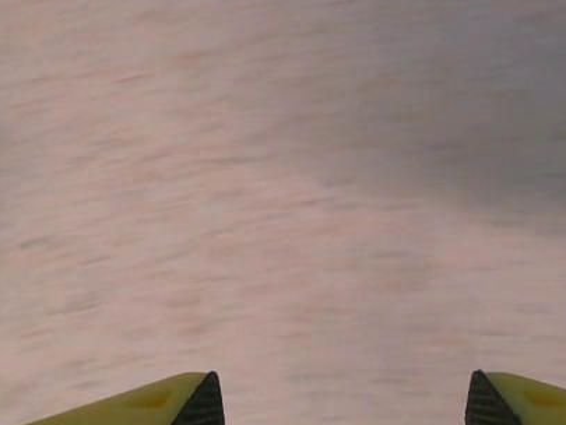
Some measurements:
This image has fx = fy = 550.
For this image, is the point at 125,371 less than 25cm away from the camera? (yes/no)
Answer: Yes
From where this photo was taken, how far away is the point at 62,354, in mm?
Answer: It's 197mm away.
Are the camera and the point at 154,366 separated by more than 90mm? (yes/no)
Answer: Yes
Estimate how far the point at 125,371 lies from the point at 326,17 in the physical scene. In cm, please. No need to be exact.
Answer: Roughly 14cm in a straight line.
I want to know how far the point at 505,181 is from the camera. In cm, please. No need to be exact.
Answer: It's about 17cm away.
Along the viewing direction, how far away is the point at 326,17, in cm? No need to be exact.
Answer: That's 19cm.
